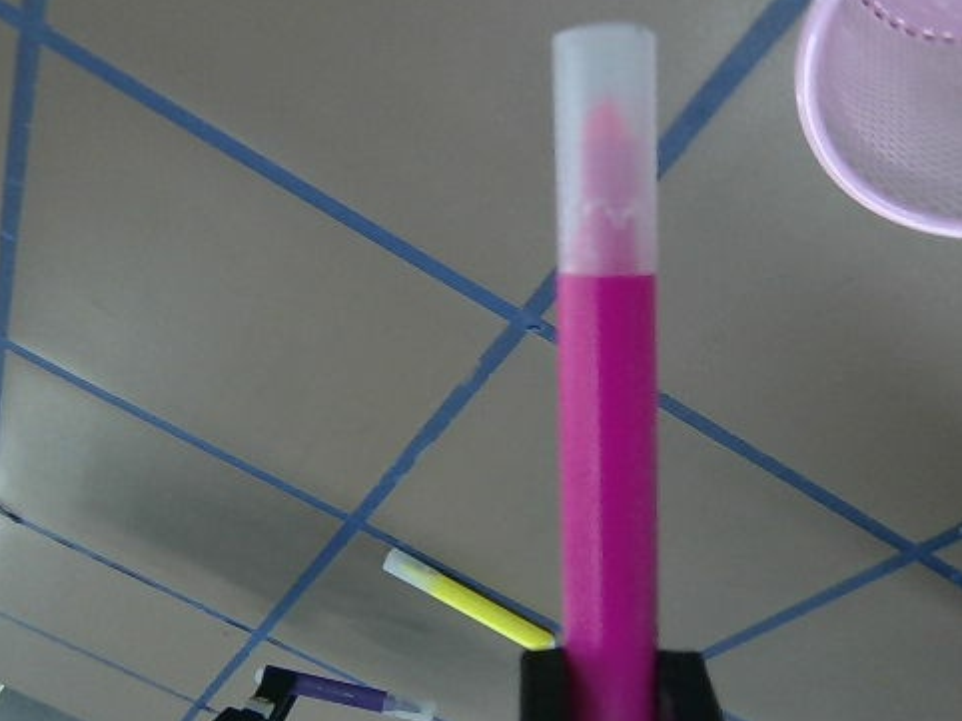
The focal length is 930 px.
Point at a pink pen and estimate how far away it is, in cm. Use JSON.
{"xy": [607, 248], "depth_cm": 13.5}
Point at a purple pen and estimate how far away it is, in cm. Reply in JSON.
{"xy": [320, 688], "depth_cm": 67.0}
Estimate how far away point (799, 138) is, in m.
0.330
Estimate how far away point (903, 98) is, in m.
0.257
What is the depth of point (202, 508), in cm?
63.9
